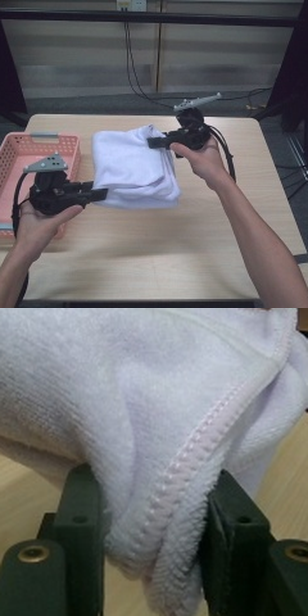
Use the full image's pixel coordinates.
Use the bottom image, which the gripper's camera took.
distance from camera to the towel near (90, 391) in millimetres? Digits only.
90
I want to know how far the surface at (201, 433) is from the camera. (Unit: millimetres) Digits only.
90
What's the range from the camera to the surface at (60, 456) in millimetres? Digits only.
103
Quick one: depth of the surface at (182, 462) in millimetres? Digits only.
88
